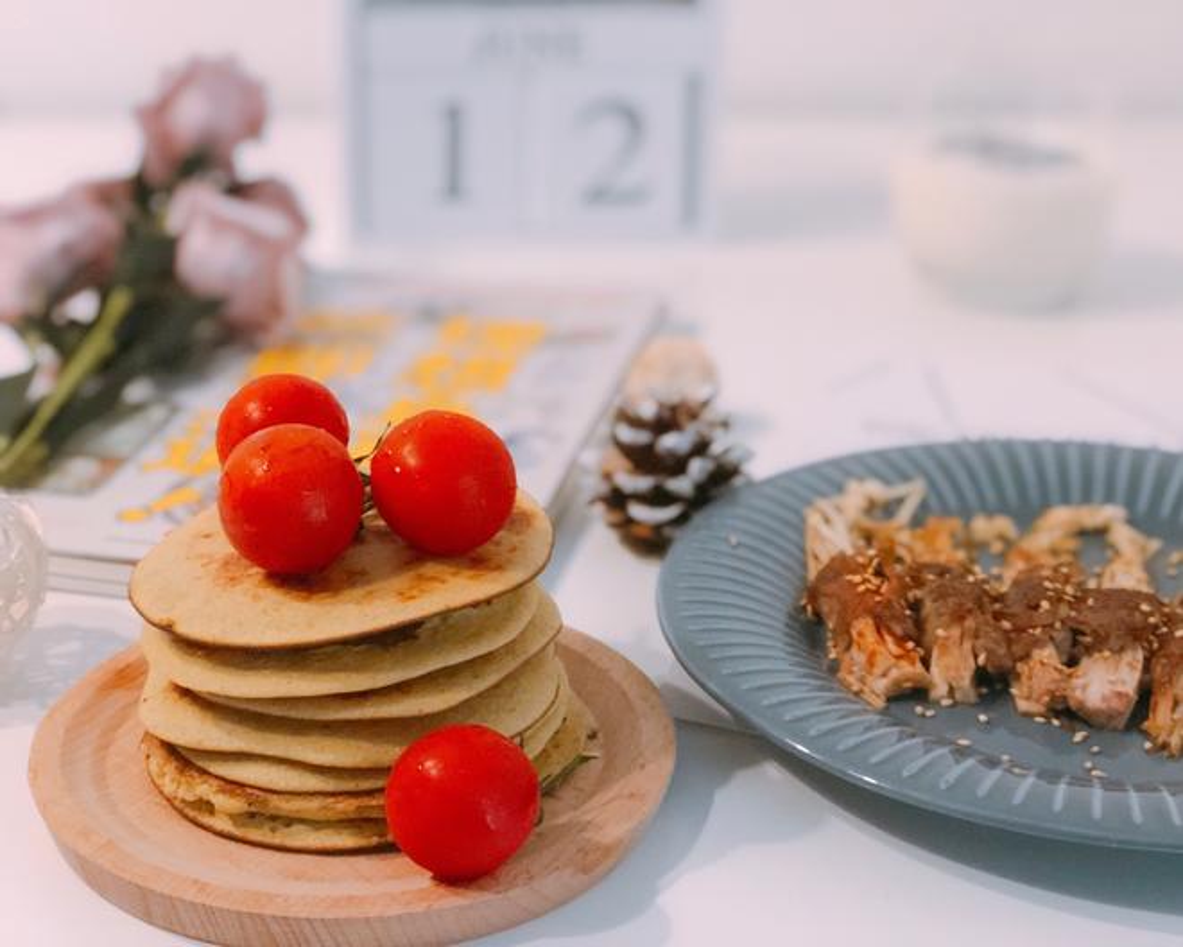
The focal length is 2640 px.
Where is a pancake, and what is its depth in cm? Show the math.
Position in the image: (316, 807)
Endpoints: (180, 811), (578, 757)
Span in pixels = sqrt((578 - 180)^2 + (811 - 757)^2) = 402 px
Physical span: about 8.7 cm
Depth = focal length * physical span / span in pixels = 2640 * 8.7 / 402 = 57.1 cm
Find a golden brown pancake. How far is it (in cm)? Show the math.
Position in the image: (332, 596)
Endpoints: (131, 599), (544, 564)
Span in pixels = sqrt((544 - 131)^2 + (599 - 564)^2) = 414 px
Physical span: about 9.0 cm
Depth = focal length * physical span / span in pixels = 2640 * 9.0 / 414 = 57.4 cm
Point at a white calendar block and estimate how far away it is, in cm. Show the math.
Position in the image: (443, 156)
Endpoints: (423, 235), (459, 81)
Span in pixels = sqrt((459 - 423)^2 + (235 - 81)^2) = 158 px
Physical span: about 5.8 cm
Depth = focal length * physical span / span in pixels = 2640 * 5.8 / 158 = 96.9 cm
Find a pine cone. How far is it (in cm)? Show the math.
Position in the image: (665, 469)
Endpoints: (621, 537), (712, 395)
Span in pixels = sqrt((712 - 621)^2 + (537 - 395)^2) = 169 px
Physical span: about 4.5 cm
Depth = focal length * physical span / span in pixels = 2640 * 4.5 / 169 = 70.3 cm
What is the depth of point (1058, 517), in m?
0.70
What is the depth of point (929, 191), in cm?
89.8
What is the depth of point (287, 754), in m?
0.57
